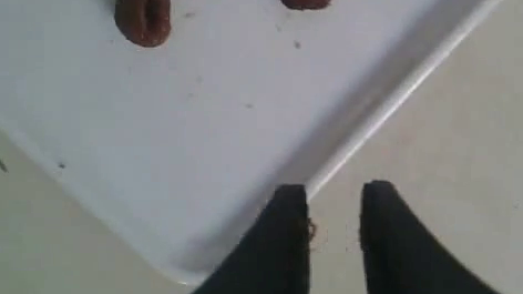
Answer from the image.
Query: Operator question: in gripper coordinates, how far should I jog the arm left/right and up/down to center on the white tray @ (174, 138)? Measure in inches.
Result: 2.9 inches left and 1.9 inches down
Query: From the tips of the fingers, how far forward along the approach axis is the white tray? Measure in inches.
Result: 5.4 inches
